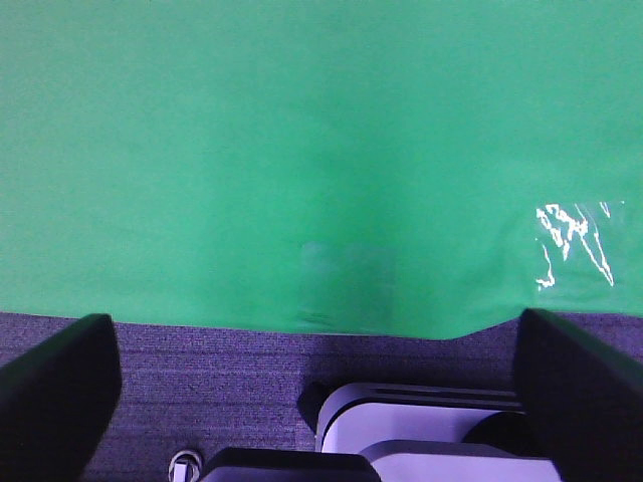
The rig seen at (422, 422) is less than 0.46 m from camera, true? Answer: Nope
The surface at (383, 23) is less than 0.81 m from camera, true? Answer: Yep
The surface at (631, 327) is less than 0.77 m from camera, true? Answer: Nope
